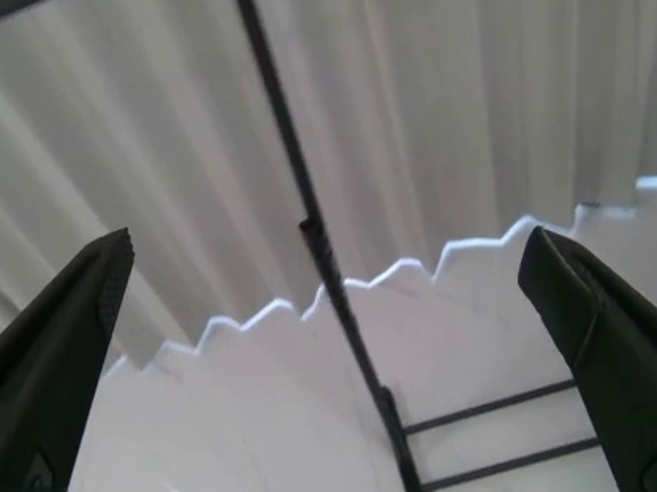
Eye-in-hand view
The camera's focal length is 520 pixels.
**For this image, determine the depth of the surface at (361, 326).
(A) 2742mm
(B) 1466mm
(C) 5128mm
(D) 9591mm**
B

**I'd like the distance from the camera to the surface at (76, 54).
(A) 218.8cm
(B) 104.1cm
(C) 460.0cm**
B

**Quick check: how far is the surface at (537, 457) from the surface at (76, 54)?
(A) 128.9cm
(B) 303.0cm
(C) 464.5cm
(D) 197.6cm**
A

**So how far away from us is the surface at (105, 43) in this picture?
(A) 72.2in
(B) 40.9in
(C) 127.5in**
B

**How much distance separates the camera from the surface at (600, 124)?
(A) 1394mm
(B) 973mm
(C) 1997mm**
A

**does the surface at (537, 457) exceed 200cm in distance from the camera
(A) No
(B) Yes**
A

